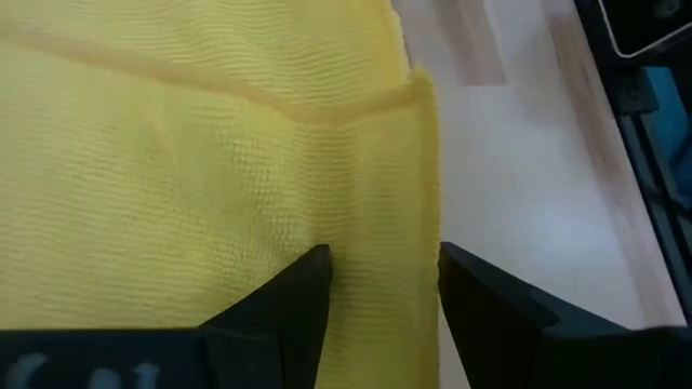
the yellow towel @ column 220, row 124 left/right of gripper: left
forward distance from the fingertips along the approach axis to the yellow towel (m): 0.014
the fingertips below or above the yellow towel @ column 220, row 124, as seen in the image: below
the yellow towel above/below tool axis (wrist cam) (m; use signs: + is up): 0.040
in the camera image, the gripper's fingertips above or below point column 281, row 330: above
